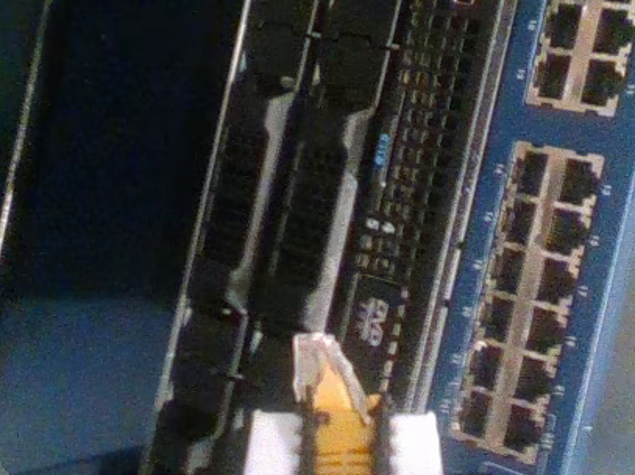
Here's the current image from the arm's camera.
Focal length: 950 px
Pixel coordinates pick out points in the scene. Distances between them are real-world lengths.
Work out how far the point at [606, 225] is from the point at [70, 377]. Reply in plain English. Just about 271 millimeters.
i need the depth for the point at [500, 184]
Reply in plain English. It's 274 millimeters away.
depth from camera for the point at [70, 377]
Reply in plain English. It's about 439 millimeters away.
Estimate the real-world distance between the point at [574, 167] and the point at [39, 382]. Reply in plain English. They're about 264 millimeters apart.
